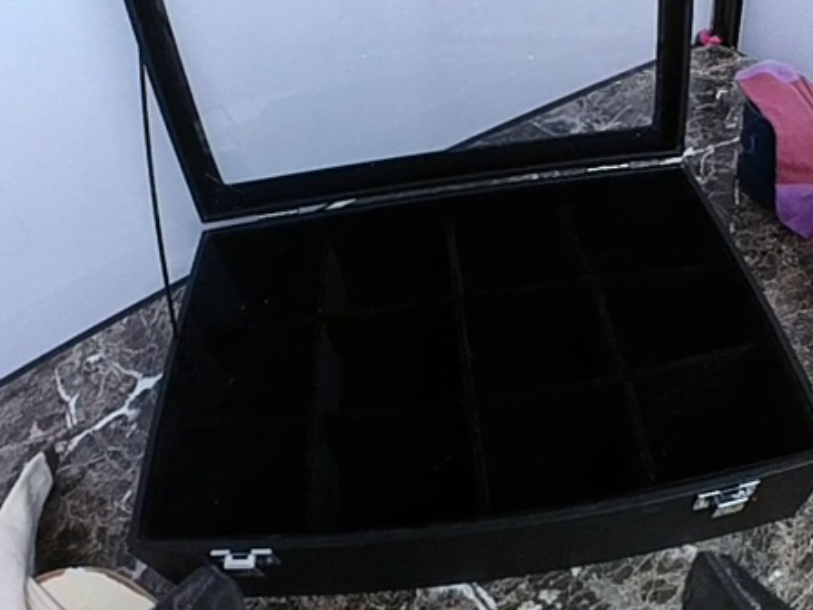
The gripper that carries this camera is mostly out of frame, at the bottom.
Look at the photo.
gripper pushed 2.8 inches where it points... still short of the cream-beige sock located at x=11, y=562?
Options: Yes | No
Answer: Yes
